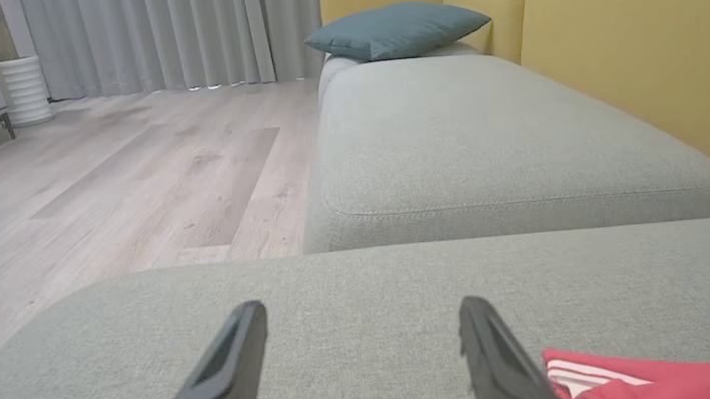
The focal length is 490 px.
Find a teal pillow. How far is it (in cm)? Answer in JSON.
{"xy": [403, 30], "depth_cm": 156.4}
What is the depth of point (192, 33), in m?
3.387
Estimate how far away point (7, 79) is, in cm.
268.9
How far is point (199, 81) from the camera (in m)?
3.548
